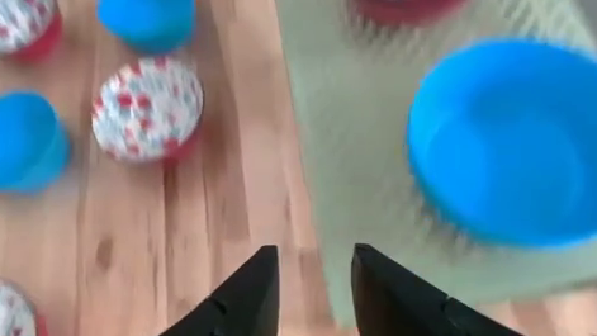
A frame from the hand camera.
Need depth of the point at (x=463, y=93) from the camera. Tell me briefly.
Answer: Depth: 26 cm.
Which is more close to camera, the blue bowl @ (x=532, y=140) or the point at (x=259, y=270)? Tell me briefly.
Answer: Going with the point at (x=259, y=270).
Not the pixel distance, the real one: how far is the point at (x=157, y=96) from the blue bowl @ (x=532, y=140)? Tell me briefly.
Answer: About 37 cm, straight-line.
